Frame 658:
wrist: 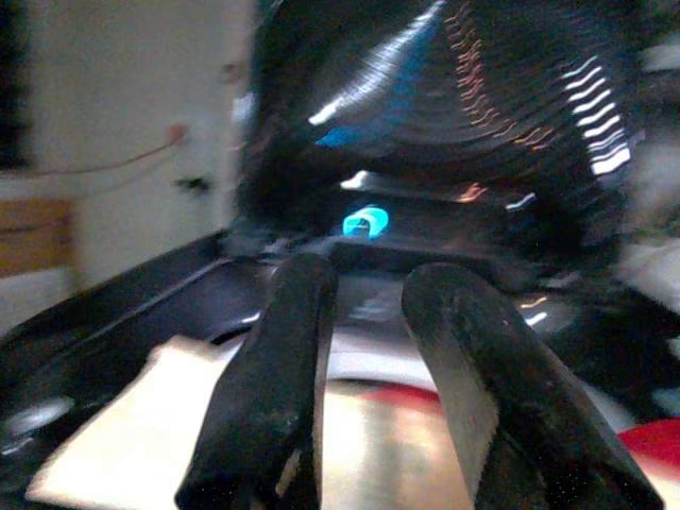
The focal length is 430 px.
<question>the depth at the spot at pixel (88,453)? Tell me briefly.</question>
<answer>It's 19.9 cm away.</answer>
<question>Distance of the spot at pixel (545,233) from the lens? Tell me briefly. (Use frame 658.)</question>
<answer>Roughly 51.7 cm.</answer>
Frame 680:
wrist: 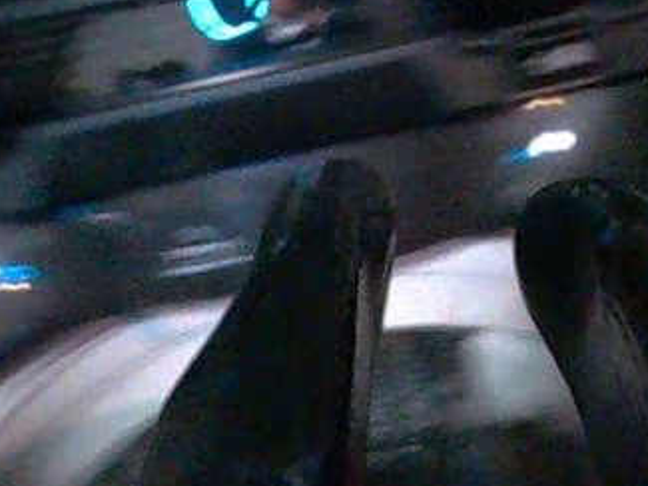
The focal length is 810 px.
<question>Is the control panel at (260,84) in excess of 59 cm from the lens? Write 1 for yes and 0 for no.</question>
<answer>0</answer>
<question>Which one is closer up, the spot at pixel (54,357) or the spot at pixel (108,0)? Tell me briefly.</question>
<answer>The spot at pixel (108,0) is closest.</answer>
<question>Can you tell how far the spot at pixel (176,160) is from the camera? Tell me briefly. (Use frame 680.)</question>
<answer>Looks like 43.2 cm.</answer>
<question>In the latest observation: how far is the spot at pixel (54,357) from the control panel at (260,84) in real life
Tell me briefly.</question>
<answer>Around 19.8 cm, point to point.</answer>
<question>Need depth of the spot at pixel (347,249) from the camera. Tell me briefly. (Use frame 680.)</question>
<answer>7.8 cm or so.</answer>
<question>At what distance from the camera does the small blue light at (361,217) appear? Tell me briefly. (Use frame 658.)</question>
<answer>Around 54.1 cm.</answer>
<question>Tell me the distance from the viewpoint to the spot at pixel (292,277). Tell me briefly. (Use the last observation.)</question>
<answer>7.4 cm.</answer>
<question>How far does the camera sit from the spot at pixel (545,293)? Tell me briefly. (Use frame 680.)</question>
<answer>Somewhere near 9.3 cm.</answer>
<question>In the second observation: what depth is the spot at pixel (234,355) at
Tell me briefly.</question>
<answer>Roughly 6.7 cm from the viewpoint.</answer>
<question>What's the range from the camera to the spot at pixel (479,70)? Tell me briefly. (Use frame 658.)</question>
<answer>About 50.2 cm.</answer>
